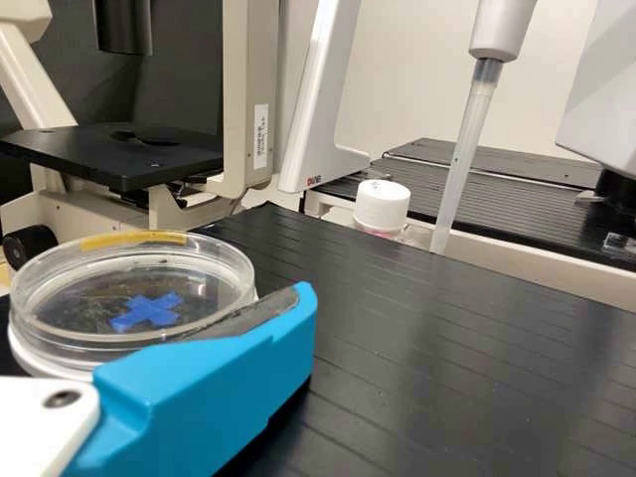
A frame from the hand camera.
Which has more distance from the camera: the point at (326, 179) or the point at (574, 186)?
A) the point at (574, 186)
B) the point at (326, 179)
A
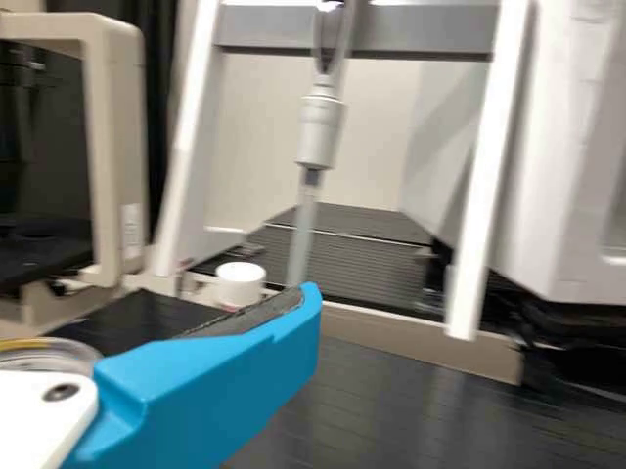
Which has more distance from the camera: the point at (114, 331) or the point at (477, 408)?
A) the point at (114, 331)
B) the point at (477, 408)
A
